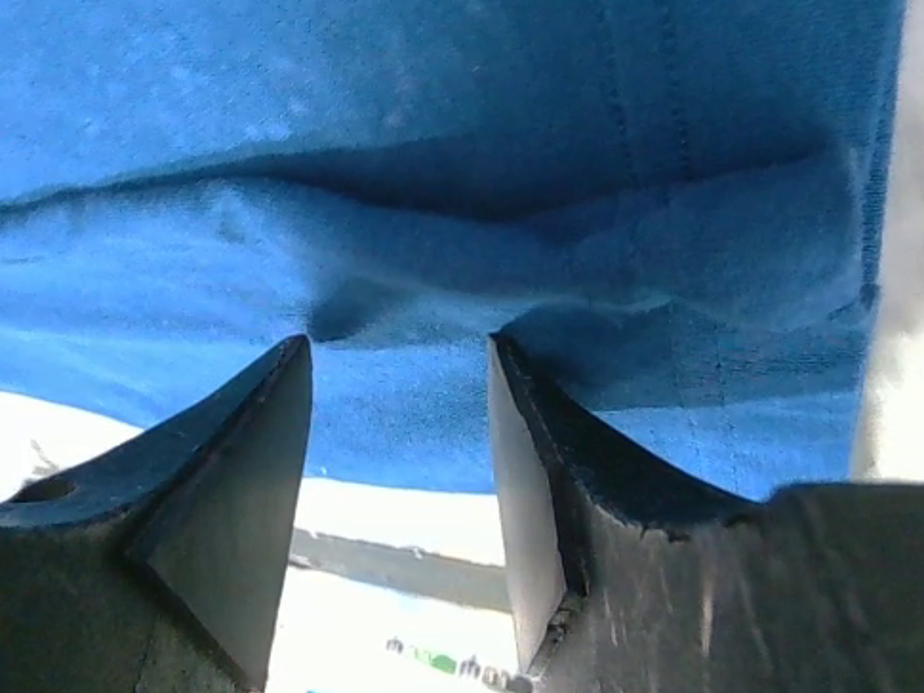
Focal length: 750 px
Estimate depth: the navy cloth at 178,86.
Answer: 0.11 m.
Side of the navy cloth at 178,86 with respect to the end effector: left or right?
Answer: Left.
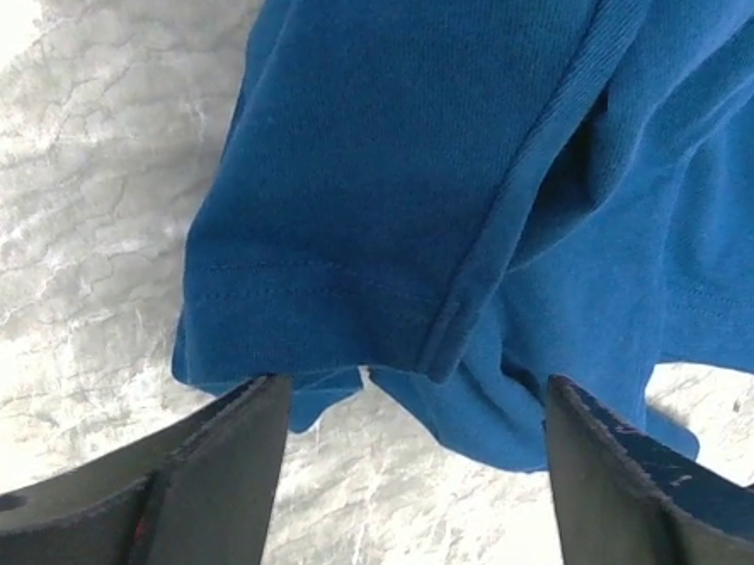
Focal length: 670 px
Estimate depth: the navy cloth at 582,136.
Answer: 0.12 m.
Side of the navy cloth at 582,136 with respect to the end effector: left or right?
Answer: Right.
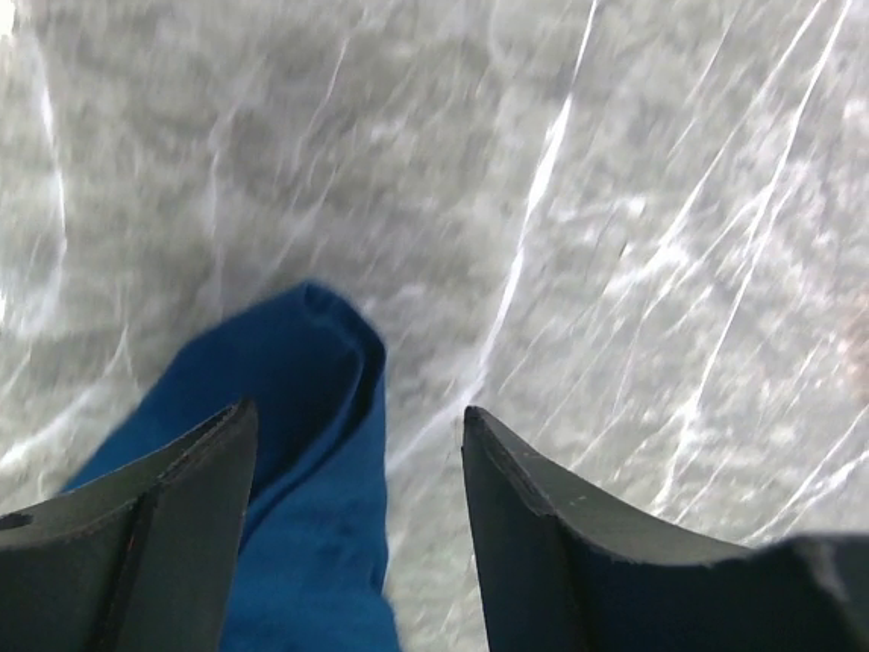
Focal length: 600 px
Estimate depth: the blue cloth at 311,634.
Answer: 0.19 m.
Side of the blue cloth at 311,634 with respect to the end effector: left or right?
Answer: Left.
